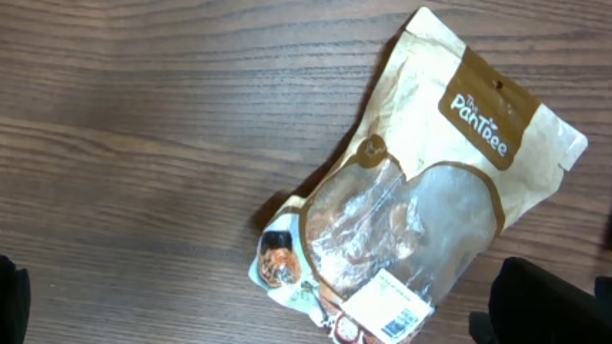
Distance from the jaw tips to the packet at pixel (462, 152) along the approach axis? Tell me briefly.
198 millimeters forward.
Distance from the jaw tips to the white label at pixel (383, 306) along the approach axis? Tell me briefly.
149 millimeters forward.
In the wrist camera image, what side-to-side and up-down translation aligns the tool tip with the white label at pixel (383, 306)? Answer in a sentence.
Go 90 millimeters right and 172 millimeters down.
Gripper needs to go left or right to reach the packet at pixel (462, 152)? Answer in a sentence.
I'm going with right.
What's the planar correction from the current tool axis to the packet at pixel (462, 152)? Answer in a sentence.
Move 144 millimeters right and 82 millimeters down.
